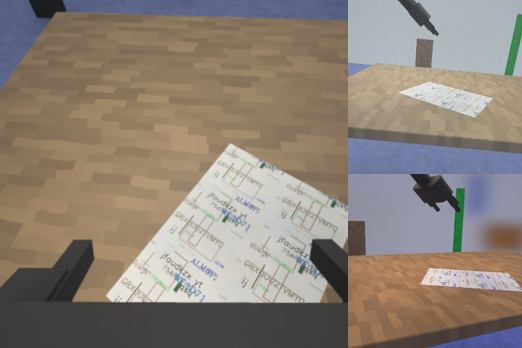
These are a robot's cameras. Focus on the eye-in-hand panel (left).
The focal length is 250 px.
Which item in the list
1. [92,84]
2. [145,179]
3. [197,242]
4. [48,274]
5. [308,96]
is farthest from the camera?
[92,84]

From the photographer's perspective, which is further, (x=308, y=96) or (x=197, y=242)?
(x=308, y=96)

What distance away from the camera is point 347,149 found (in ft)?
1.347

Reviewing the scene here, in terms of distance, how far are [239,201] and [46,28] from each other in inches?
25.90

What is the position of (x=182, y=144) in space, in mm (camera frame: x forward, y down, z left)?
(429, -51, -14)

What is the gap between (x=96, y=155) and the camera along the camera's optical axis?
42.3 centimetres

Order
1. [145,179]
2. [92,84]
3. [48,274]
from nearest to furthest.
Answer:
1. [48,274]
2. [145,179]
3. [92,84]

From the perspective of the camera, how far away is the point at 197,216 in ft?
1.177

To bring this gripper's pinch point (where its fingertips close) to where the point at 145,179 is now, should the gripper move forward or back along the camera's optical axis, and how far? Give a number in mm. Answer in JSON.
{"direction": "forward", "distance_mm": 273}

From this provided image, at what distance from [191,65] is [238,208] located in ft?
1.121

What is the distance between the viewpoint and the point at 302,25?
60.5 centimetres

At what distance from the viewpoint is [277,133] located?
1.421 ft

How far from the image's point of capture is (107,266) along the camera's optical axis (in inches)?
12.90

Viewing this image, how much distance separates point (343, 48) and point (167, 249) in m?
0.586

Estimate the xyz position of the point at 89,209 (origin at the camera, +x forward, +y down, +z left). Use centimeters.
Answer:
(37.1, 5.3, 12.7)

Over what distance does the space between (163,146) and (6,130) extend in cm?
29.8

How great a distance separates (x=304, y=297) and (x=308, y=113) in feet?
1.041

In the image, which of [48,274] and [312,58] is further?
[312,58]

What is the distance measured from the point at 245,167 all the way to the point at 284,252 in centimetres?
13.8

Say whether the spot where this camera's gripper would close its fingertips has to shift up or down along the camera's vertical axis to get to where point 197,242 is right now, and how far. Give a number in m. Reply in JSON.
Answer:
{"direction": "down", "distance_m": 0.057}

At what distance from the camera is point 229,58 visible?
0.549 meters

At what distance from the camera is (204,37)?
23.33 inches

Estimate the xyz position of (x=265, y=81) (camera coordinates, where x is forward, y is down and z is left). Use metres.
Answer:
(0.506, -0.189, -0.187)

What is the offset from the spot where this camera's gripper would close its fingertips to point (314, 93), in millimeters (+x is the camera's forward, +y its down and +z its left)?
(359, -193, -260)

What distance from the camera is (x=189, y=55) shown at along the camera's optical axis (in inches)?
22.02

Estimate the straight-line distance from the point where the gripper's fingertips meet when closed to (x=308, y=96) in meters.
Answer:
0.472
